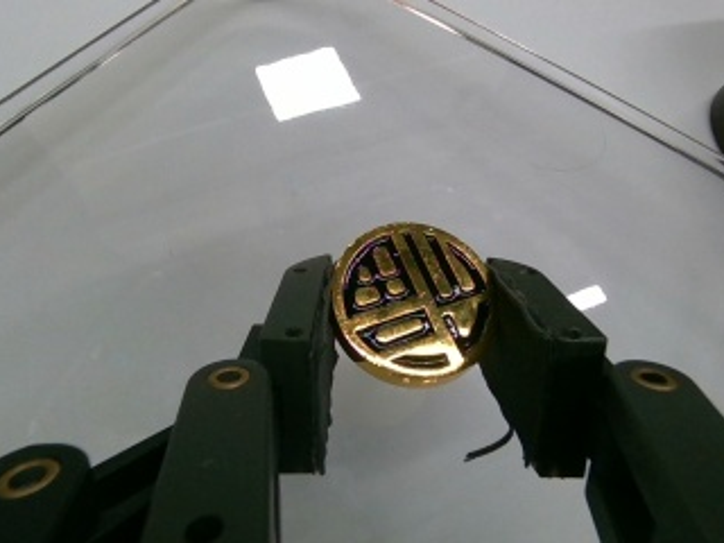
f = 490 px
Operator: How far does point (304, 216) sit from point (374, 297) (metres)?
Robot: 0.080 m
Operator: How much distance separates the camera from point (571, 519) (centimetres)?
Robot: 14.4 cm
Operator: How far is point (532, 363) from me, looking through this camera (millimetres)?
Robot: 78 mm
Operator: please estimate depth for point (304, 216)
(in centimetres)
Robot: 16.8 cm
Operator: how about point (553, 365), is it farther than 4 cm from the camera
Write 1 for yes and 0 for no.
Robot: 1
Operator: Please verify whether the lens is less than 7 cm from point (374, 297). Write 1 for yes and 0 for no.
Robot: 0
